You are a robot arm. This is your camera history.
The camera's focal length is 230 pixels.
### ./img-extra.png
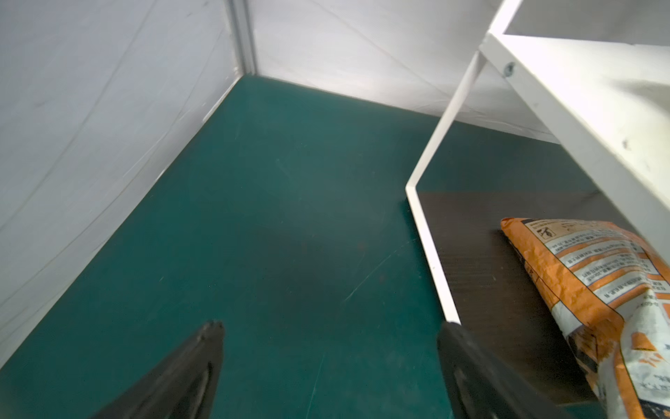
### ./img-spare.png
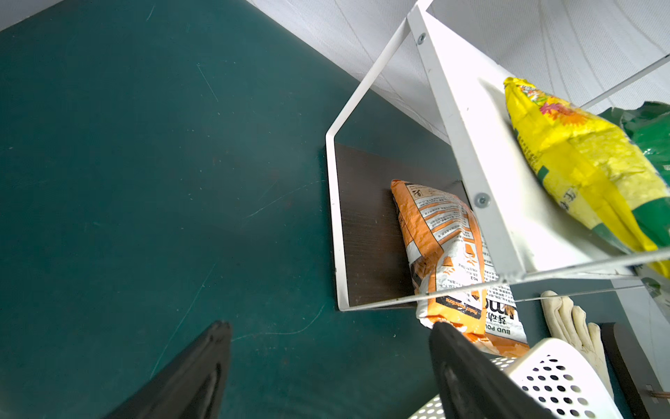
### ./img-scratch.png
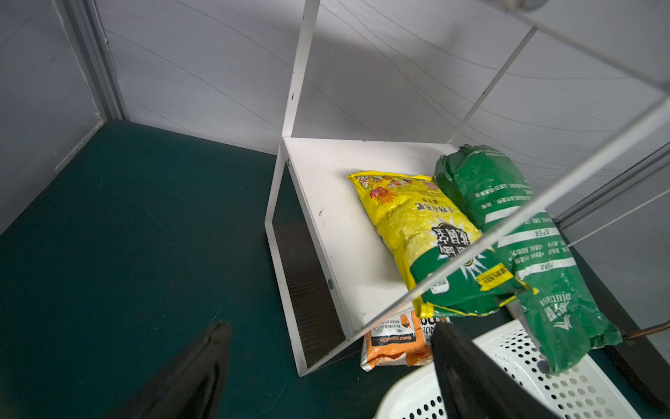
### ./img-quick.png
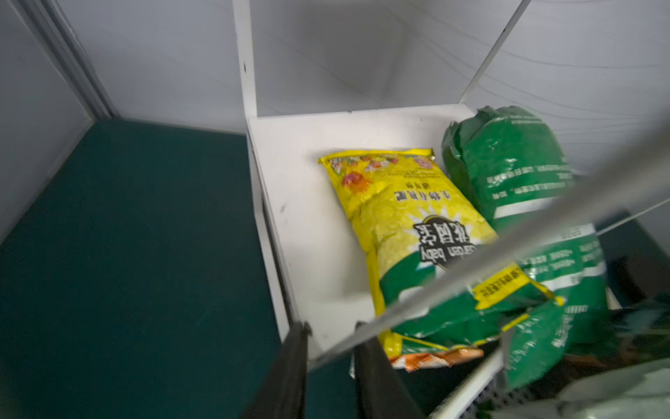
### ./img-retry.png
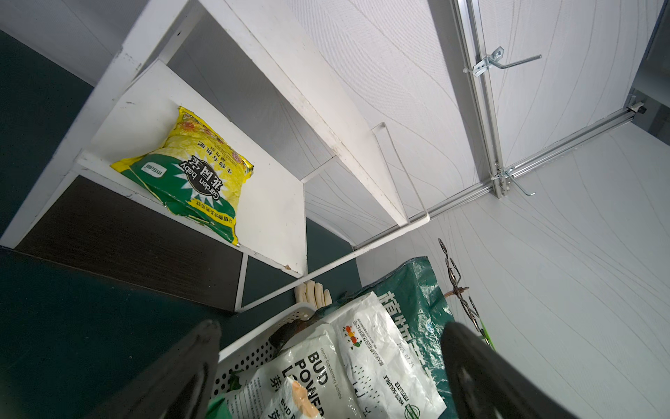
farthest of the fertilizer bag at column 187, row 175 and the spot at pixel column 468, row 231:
The spot at pixel column 468, row 231
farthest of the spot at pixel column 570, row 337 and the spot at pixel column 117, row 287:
The spot at pixel column 570, row 337
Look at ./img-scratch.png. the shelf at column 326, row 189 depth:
232 millimetres
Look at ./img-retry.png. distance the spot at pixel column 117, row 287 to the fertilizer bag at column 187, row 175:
212 millimetres
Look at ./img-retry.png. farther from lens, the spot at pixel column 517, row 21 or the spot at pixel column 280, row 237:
The spot at pixel column 517, row 21
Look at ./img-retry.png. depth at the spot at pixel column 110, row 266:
307 millimetres
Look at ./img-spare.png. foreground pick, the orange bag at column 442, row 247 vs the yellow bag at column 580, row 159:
The yellow bag
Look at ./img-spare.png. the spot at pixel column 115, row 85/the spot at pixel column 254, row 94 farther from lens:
The spot at pixel column 254, row 94
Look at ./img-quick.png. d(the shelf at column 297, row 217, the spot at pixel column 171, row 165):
331 millimetres
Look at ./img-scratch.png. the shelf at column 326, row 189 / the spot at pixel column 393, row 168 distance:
102 millimetres
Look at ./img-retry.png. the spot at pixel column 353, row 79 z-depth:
498 millimetres
